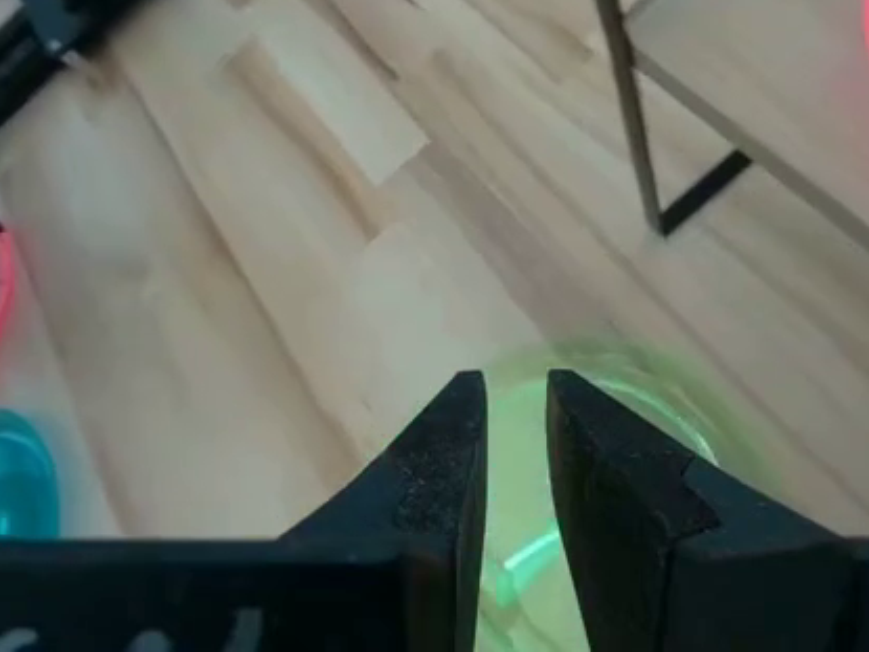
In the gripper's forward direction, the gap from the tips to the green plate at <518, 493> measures 152 mm.
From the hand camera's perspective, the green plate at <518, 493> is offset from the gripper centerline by 138 mm down.
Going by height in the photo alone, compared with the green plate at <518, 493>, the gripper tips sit higher.
